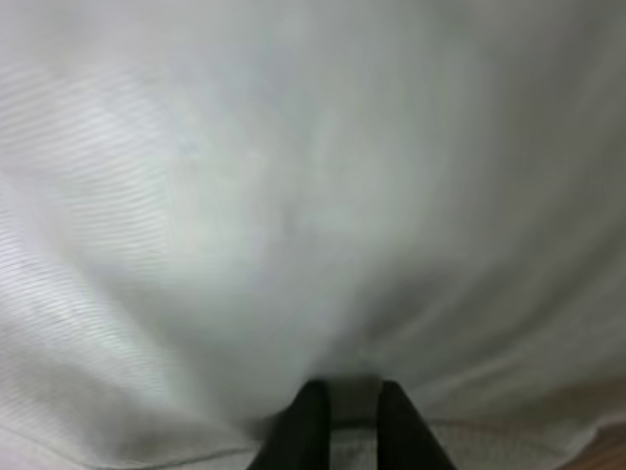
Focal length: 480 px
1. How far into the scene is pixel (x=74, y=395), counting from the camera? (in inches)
3.7 inches or so.
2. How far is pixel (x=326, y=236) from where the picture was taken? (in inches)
About 3.3 inches from the camera.
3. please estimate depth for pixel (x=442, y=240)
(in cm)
Pixel (x=442, y=240) sits about 8.7 centimeters away.
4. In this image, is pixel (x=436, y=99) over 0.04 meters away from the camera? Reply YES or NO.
YES
